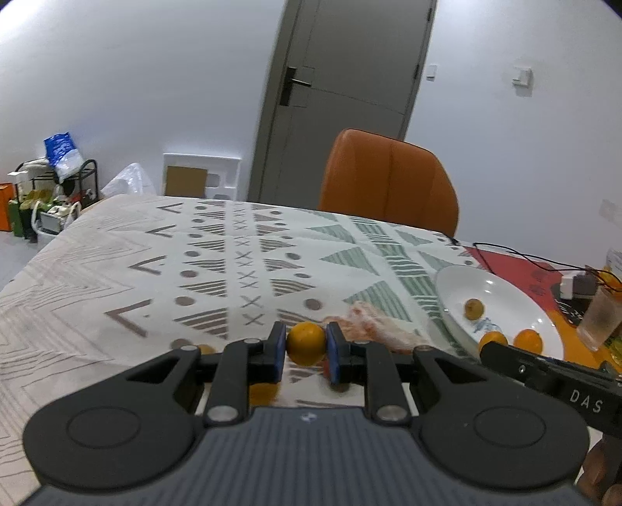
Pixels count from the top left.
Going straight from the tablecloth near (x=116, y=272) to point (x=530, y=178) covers 120 cm.
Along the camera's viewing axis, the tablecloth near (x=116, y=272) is 26 cm out.
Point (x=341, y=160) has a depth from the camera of 70 cm.
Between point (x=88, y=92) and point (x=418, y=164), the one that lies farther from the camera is point (x=88, y=92).
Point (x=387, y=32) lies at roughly 129 cm from the camera.
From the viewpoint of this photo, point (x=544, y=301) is 45 cm away.
